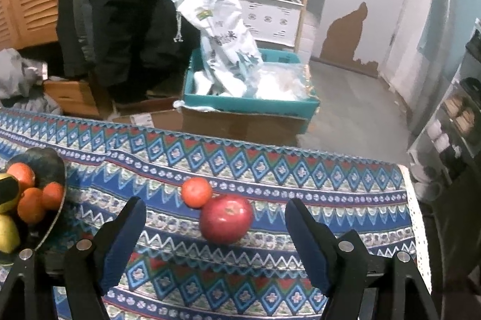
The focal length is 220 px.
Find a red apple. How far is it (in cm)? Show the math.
Position in the image: (225, 218)
Edges: (199, 219), (252, 219)
Size in pixels = 252 - 199 = 53 px
True size: about 6.8 cm
Depth = focal length * true size / size in pixels = 220 * 6.8 / 53 = 28.2 cm
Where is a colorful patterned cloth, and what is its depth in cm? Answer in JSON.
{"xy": [192, 307], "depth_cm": 22.5}
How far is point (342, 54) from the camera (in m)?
1.408
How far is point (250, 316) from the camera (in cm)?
21.8
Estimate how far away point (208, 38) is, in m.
0.521
